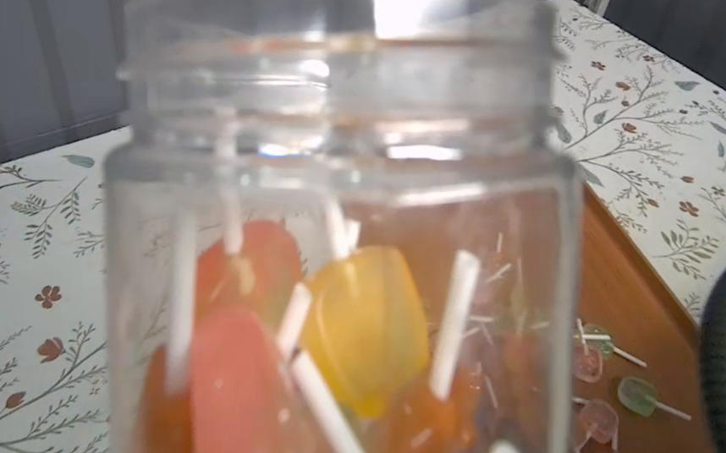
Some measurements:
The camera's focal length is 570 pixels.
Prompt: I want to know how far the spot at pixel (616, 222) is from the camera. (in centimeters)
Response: ~49.2 cm.

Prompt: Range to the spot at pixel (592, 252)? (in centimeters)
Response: ~48.1 cm.

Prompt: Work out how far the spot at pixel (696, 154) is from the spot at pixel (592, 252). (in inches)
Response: ~7.8 in.

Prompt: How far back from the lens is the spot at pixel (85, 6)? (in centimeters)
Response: ~42.7 cm.

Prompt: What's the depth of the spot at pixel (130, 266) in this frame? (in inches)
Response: ~2.4 in.

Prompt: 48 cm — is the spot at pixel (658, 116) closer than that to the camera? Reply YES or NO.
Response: NO.

